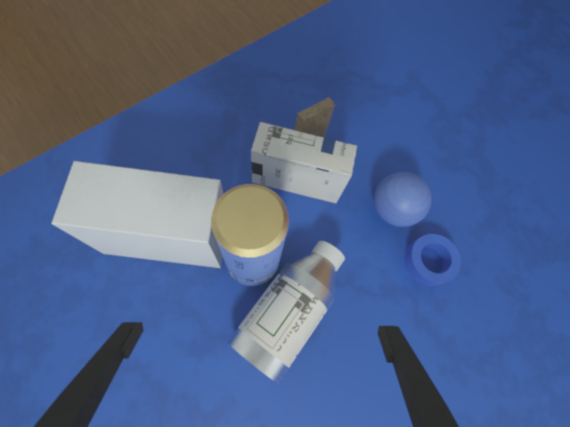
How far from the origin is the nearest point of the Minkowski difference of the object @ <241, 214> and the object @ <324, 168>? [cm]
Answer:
about 6 centimetres
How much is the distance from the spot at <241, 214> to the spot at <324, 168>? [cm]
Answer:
about 12 centimetres
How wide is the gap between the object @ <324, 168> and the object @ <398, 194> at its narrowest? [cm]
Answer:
about 3 centimetres
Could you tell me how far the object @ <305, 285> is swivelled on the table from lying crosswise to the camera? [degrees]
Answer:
about 54°
